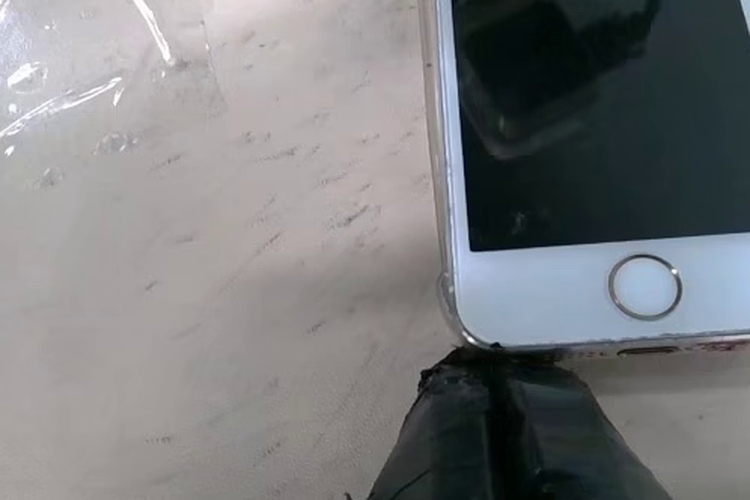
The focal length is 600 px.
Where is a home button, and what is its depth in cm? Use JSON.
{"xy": [643, 286], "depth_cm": 9.0}
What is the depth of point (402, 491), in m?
0.066
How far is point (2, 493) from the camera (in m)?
0.105
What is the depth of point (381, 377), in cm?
10.4
